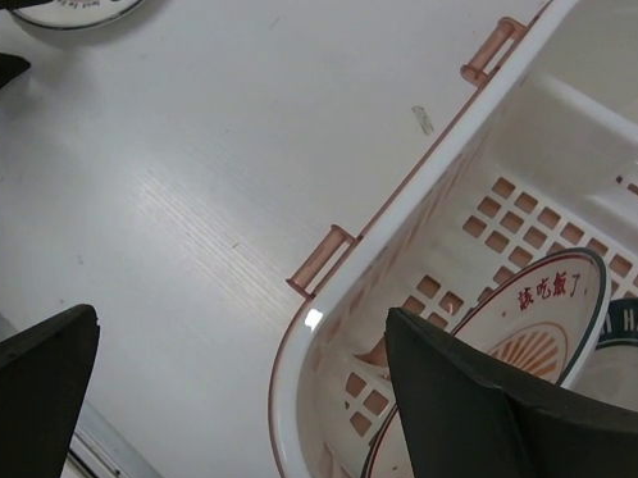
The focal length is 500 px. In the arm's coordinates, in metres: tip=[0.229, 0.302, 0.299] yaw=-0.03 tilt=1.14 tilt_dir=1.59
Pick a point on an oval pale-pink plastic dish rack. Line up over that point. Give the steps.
Oval pale-pink plastic dish rack: pixel (542, 169)
Where the gripper would land: (272, 348)
Error right in the picture ≈ 0.208 m
Error up in the picture ≈ 0.150 m
Picture right, in the arm's axes = (cos(yaw), sin(yaw)) = (cos(-0.03), sin(-0.03)) = (1.000, -0.030)
Picture up, in the arm's axes = (-sin(yaw), cos(yaw)) = (0.030, 1.000)
Move = error right × picture right + error up × picture up = 0.208 × (1.000, -0.030) + 0.150 × (0.030, 1.000) = (0.212, 0.144) m
Goal = tip + move = (0.229, 0.302) + (0.212, 0.144) = (0.441, 0.446) m
Distance to move = √(0.212² + 0.144²) = 0.256 m
Lined up before moving (within 0.02 m)? 0.256 ≥ 0.02, so no
